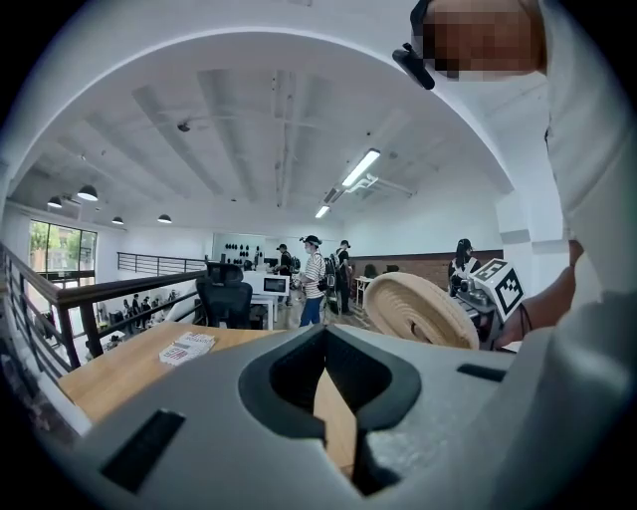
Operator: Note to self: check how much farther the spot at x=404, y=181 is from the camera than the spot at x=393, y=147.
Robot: 0.84 meters
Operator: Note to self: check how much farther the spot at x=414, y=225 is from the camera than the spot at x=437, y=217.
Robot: 0.58 meters
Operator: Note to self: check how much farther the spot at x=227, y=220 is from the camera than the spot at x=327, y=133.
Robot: 3.21 meters
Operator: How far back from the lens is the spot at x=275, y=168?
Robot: 3.44 meters
